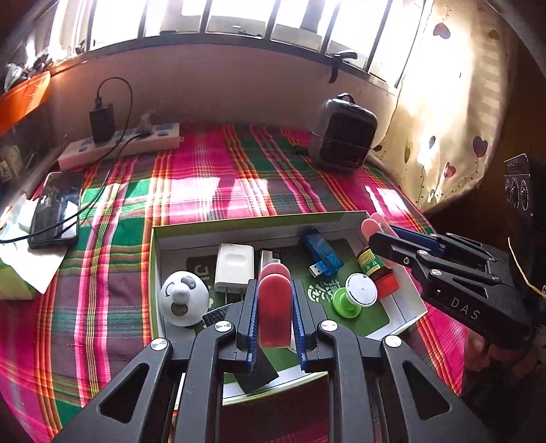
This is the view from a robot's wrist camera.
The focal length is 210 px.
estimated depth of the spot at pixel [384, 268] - 20 cm
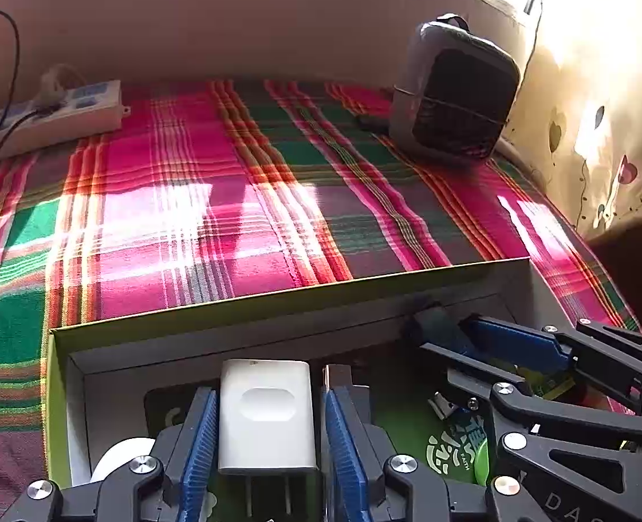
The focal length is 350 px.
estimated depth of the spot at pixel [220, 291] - 16 cm
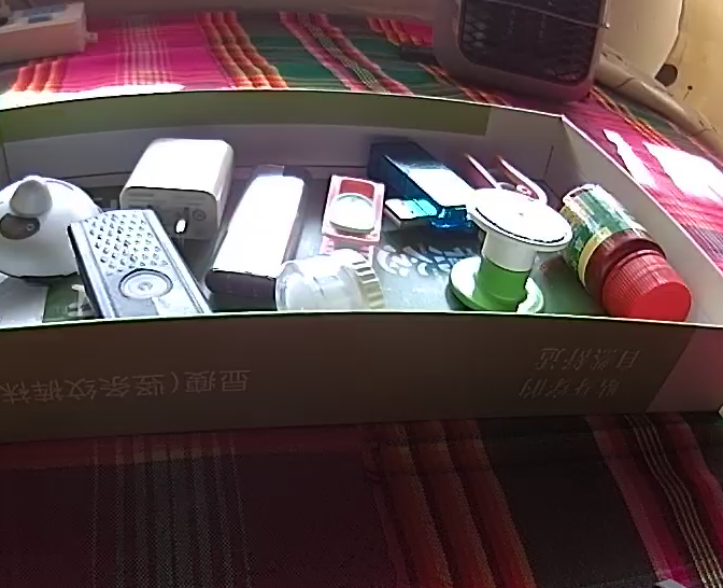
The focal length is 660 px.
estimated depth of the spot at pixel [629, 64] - 59 cm
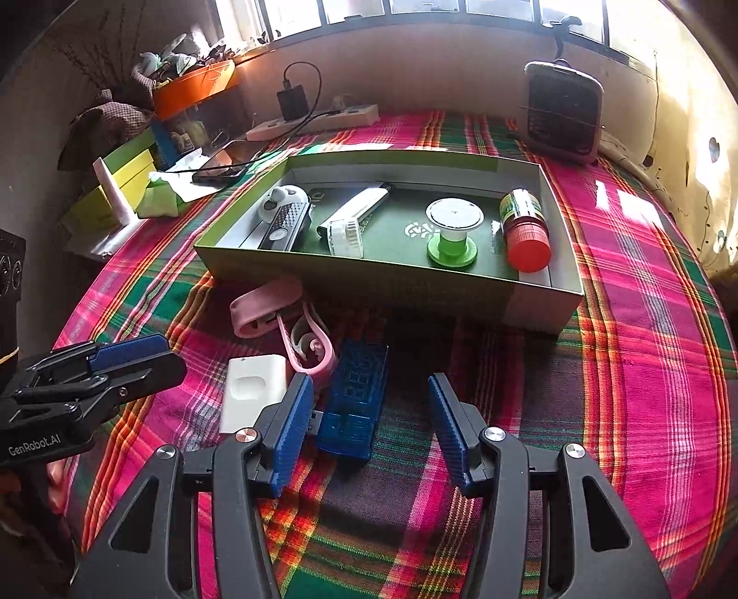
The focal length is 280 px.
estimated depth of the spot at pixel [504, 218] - 16 cm
